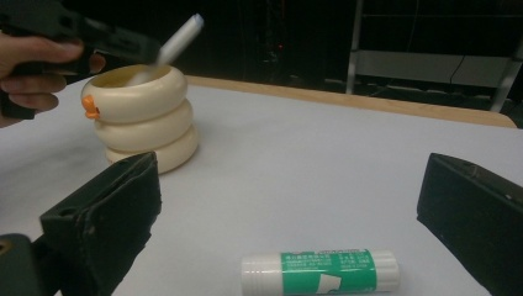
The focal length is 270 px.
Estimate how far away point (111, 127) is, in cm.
25.2
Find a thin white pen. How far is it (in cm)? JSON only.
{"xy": [188, 32], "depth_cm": 27.3}
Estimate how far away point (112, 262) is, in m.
0.07
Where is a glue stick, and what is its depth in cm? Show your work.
Pixel: (343, 271)
Edges: (242, 274), (398, 270)
Span in pixels = √((398 − 242)² + (274 − 270)²) = 156 px
Actual span ≈ 9.6 cm
Depth = focal length × actual span ÷ span in pixels = 270 × 9.6 ÷ 156 = 16.6 cm
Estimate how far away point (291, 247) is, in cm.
20.5
